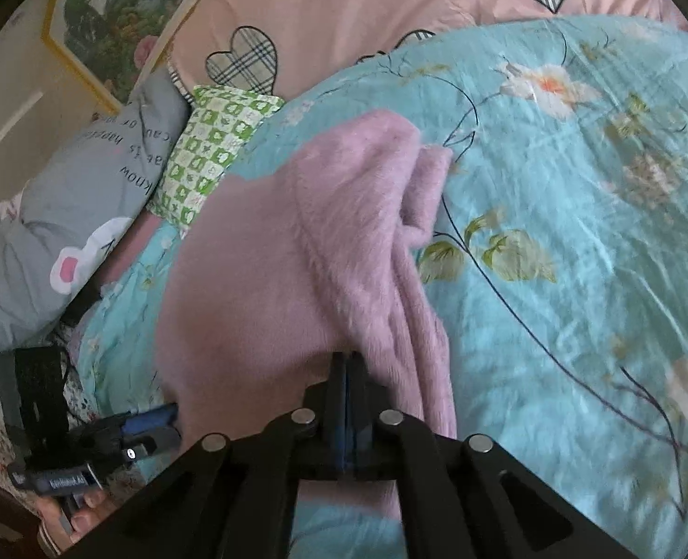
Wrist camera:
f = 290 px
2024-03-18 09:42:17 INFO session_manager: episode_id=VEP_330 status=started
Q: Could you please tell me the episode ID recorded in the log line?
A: The episode ID is VEP_330.
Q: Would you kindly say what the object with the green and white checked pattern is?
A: It appears to be a small pillow or cushion.
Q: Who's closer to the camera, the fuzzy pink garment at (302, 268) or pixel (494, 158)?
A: fuzzy pink garment at (302, 268)
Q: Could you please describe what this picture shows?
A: A black gripper is over a soft, folded piece of clothing on a bed with floral bedding, with pillows nearby and a hand holding another black device at the lower left.
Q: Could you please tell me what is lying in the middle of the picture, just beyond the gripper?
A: It is a folded, fuzzy pink garment.
